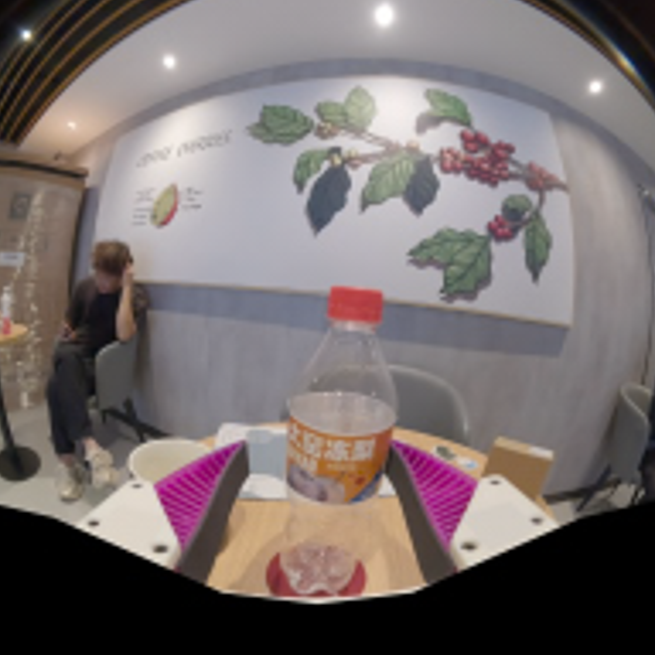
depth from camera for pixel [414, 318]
1.249 m
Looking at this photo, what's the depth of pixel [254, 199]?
1.324 m
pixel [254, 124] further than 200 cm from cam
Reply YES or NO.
NO
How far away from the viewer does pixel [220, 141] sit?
1.335 m
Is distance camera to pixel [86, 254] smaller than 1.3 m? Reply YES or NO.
NO
